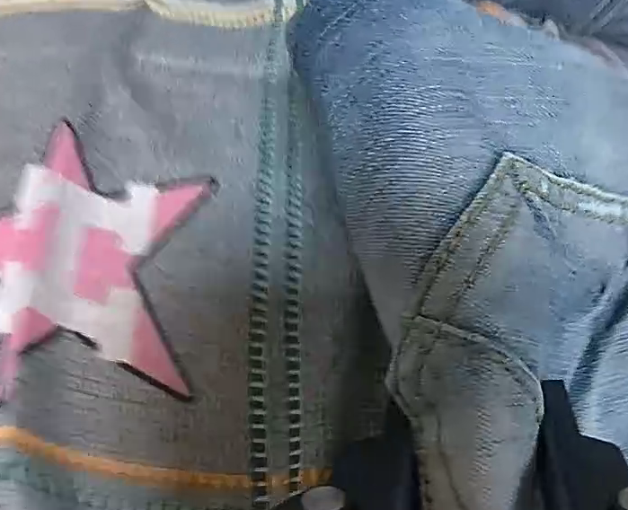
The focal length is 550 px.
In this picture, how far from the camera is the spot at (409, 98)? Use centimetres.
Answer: Approximately 14.8 centimetres.
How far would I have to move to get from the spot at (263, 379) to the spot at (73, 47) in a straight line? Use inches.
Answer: Approximately 6.6 inches.
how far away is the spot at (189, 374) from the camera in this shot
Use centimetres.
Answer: Approximately 15.5 centimetres.
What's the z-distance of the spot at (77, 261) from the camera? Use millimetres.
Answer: Approximately 166 millimetres.
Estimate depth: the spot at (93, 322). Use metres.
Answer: Approximately 0.157 metres.
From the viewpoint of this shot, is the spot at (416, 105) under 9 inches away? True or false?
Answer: True.
